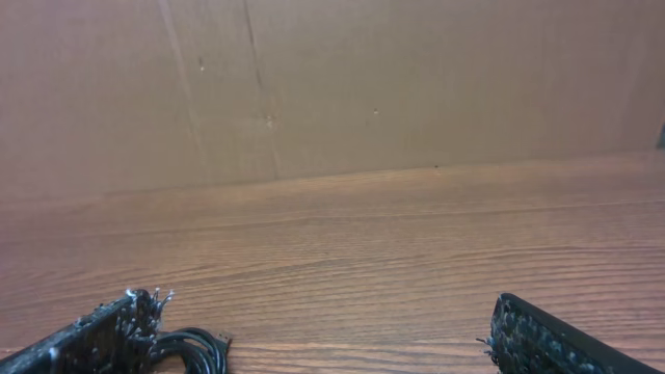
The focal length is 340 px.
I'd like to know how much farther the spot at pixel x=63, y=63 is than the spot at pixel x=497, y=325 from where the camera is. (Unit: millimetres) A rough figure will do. Roughly 508mm.
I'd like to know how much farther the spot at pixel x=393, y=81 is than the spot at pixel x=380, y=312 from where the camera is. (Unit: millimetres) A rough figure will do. Roughly 236mm.
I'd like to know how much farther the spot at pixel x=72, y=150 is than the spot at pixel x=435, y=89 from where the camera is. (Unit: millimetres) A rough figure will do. Roughly 106mm.
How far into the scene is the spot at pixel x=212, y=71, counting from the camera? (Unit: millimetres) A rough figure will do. Roughly 584mm.
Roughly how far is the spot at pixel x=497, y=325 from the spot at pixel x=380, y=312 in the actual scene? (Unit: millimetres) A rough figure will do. Roughly 252mm.
